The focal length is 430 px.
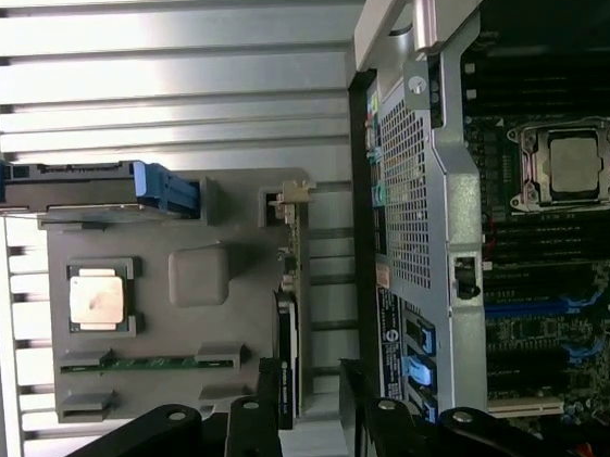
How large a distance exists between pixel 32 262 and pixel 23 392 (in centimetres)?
11.5

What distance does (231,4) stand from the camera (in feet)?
1.19

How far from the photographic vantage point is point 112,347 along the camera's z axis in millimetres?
351

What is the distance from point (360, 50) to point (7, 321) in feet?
1.18

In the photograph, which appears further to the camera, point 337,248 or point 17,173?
point 337,248

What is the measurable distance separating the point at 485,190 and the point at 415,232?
139 mm

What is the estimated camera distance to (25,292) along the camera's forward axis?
0.35 metres

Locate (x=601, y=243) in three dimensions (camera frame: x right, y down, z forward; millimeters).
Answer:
(247, 13, 360)

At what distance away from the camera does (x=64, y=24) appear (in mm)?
359

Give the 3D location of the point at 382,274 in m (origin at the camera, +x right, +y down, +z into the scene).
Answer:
(0.060, 0.036, 0.336)

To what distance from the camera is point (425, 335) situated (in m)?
0.23

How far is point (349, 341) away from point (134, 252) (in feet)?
0.65

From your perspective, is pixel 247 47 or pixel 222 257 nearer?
pixel 222 257

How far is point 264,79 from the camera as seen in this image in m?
0.37

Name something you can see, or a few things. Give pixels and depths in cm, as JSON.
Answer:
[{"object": "gpu", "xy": [286, 343], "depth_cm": 28.5}]

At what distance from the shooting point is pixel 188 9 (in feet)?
1.19

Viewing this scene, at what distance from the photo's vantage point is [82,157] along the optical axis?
0.36 meters
